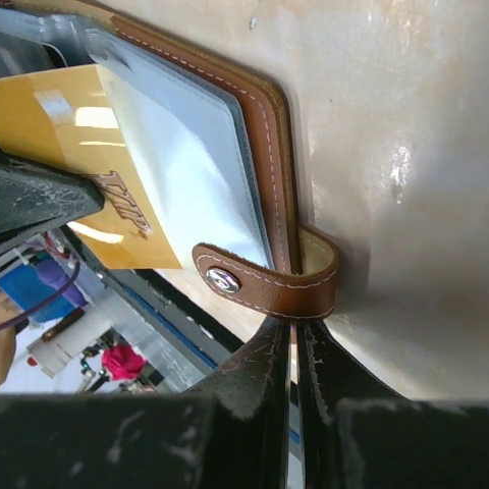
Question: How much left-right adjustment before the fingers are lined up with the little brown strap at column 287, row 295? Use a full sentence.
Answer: The off-center distance of the little brown strap at column 287, row 295 from the gripper centerline is 0.1 centimetres to the left.

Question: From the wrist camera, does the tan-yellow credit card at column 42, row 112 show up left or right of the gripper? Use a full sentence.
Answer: With respect to the fingers, the tan-yellow credit card at column 42, row 112 is located on the left.

